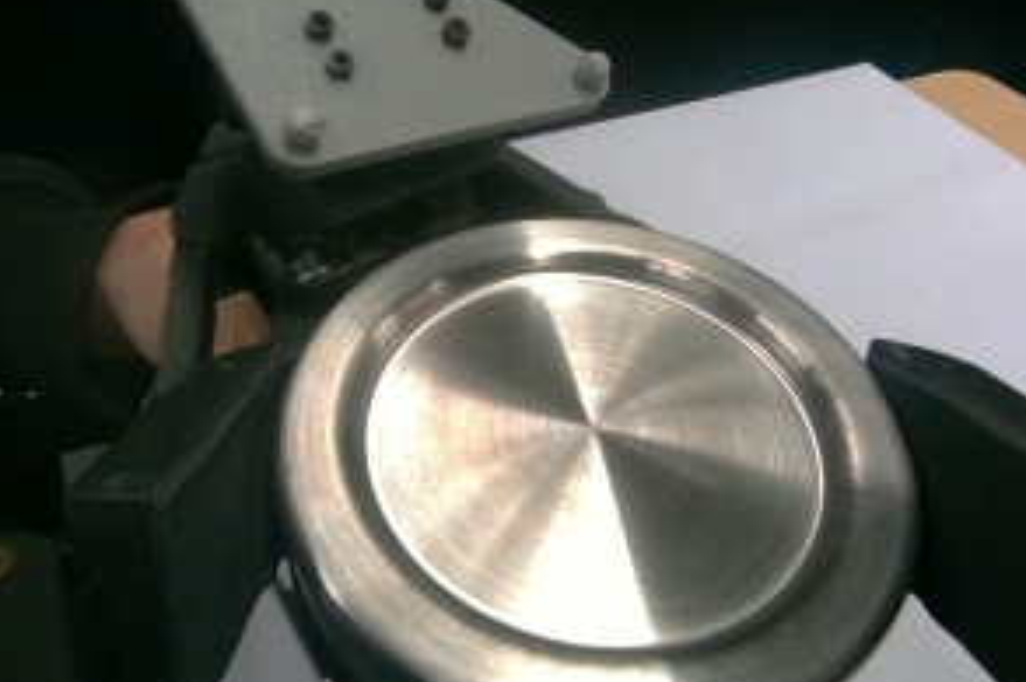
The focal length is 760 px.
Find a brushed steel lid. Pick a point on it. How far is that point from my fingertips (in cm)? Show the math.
Where the fingertips would meet: pixel (566, 386), depth ≈ 11.2 cm
Brushed steel lid: pixel (597, 473), depth ≈ 7.8 cm
Ahead = object depth − fingertip depth = 7.8 − 11.2 = -3.4 cm
Right of the fingertips ≈ 0.0 cm
Down from the fingertips ≈ 0.7 cm
Straight-line distance = √(ahead² + right² + down²) = √((-3.4)² + 0.0² + 0.7²) = 3.5 cm
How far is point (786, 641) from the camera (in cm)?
6.7
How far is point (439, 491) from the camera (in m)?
0.076
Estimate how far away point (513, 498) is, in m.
0.076
